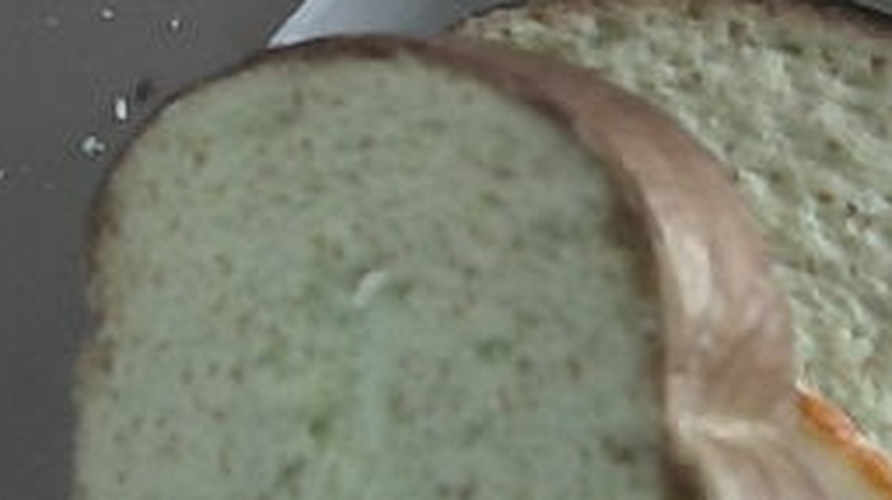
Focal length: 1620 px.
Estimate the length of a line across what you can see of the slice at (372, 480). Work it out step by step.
Physical span ≈ 7.1 cm
Opposite edges: (80, 491), (800, 464)
Span in the image = √((800 − 80)² + (491 − 464)²) = 721 px
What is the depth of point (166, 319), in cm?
15.7
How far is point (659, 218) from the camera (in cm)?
14.0
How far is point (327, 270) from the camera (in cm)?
14.9
